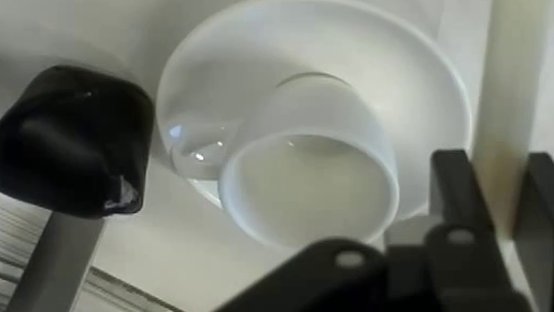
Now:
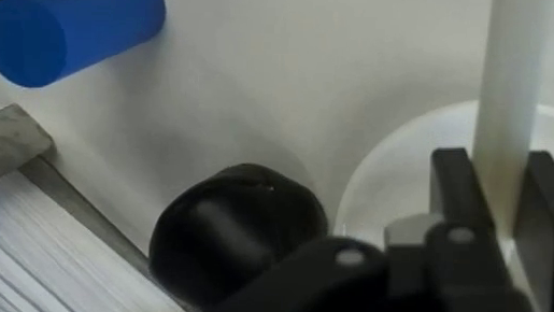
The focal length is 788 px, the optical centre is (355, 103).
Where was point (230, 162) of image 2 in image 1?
[43, 65]
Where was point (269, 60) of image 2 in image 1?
out of view
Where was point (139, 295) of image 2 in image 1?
out of view
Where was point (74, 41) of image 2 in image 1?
out of view
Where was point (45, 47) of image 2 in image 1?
out of view
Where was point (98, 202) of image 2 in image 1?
out of view
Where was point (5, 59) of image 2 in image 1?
out of view
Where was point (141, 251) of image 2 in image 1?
out of view
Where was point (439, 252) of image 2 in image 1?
on the gripper
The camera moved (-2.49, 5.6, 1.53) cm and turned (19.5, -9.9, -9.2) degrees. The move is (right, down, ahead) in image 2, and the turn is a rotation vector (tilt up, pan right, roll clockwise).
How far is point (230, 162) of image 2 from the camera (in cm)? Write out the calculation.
In image 1: (43, 65)
Lens distortion: small
Without the rotation = (43, 65) rotated by (-19.5, 9.9, 9.2) degrees = (173, 295)
Parallax in y = 295 − 162 = 133 px
Pixels from centre = 295 − 103 = 192 px
Depth = (focal length × move down − pixels from centre × move ahead) ÷ parallax = (788 × 5.6 − 192 × 1.53) ÷ 133 = (4412.8 − 293.76) ÷ 133 = 4119.04 ÷ 133 = 31.0 cm
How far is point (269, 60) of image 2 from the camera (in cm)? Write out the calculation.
In image 1: out of view, so can't triangulate
Depth ≈ 29.0 cm
